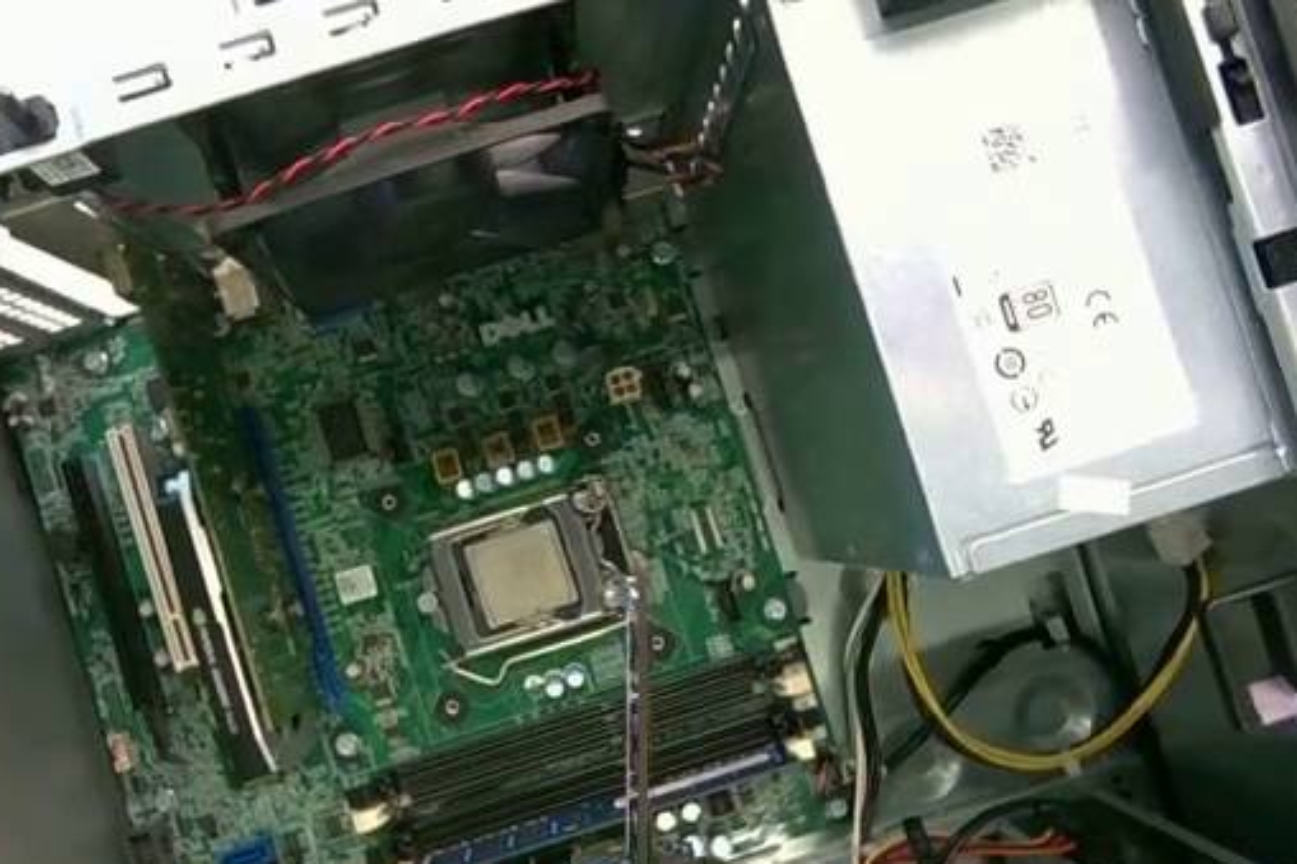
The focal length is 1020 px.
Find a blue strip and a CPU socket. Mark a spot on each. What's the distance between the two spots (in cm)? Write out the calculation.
Blue strip: pixel (301, 567), depth ≈ 34.7 cm
CPU socket: pixel (521, 577), depth ≈ 35.0 cm
Difference across the image ≈ 7.5 cm
Depth difference = 35.0 - 34.7 = 0.3 cm
Distance = √(difference across the image² + depth difference²) = √(7.5² + 0.3²) = 7.5 cm
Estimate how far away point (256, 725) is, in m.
0.282
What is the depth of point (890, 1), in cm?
21.3
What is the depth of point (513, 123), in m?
0.216
